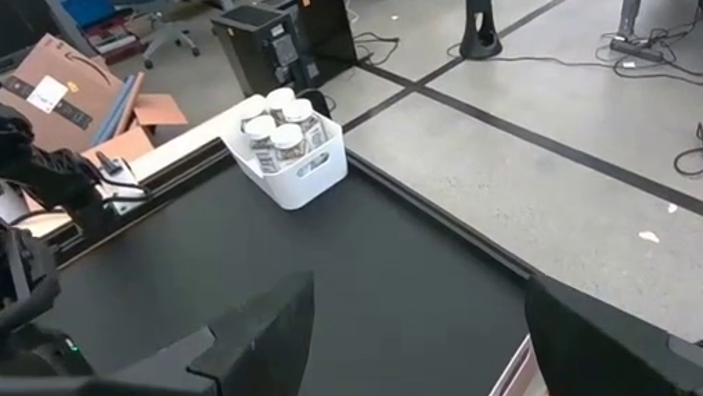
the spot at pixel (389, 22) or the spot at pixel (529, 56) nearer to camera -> The spot at pixel (529, 56).
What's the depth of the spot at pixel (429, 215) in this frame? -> Roughly 0.61 m.
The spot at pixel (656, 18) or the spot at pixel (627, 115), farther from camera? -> The spot at pixel (656, 18).
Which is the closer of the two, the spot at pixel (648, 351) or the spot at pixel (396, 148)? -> The spot at pixel (648, 351).
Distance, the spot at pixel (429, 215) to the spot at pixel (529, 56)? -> Roughly 2.26 m.
